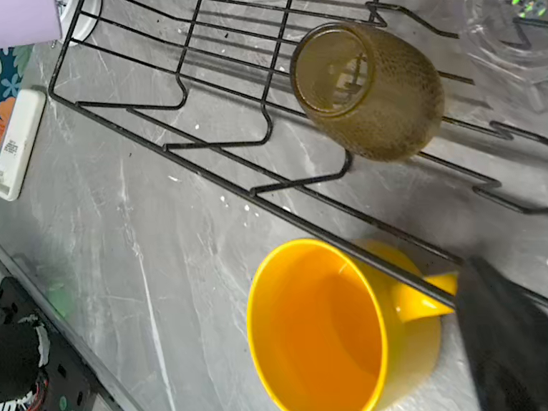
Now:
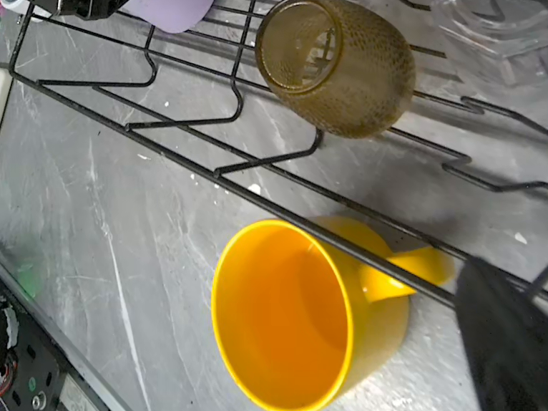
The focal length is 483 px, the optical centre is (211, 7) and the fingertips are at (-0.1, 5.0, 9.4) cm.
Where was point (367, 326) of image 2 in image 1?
[400, 347]
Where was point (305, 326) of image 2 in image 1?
[338, 349]
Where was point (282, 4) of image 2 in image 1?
[315, 31]
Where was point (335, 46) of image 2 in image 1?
[366, 72]
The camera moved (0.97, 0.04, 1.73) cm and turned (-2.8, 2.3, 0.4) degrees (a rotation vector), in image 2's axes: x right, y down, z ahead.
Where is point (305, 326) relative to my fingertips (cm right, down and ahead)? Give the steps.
In image 1: (338, 349)
Lens distortion: small, but non-square pixels can throw off triangulation
Estimated depth ≈ 30.8 cm
Right of the camera ≈ 6.0 cm
Down from the camera ≈ 19.2 cm
Offset = (right, down, depth) - fingertips = (6.0, 19.2, 30.8) - (-0.1, 5.0, 9.4) = (6.1, 14.2, 21.4) cm
Between the fingers? no
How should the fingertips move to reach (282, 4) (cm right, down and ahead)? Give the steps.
In image 1: (315, 31)
Lens distortion: small
Without the rotation = (315, 31) rotated by (2.8, -2.3, -0.4) degrees = (295, 7)
Shift in x = 295 - 282 = 13 px
Pixels from centre = 295 - 211 = 84 px
Depth = (focal length × move right - pixels from centre × move ahead) / shift = (483 × 0.97 - 84 × 1.73) / 13 = (468.51 - 145.32) / 13 = 323.19 / 13 = 24.9 cm
Right of the camera = (x - centre x) × depth / focal length = (282 - 211) × 24.9 / 483 = 3.7 cm
Down from the camera = (y - centre y) × depth / focal length = (4 - 7) × 24.9 / 483 = -0.2 cm
Offset = (right, down, depth) - fingertips = (3.7, -0.2, 24.9) - (-0.1, 5.0, 9.4) = (3.8, -5.2, 15.5) cm
Between the fingers? no
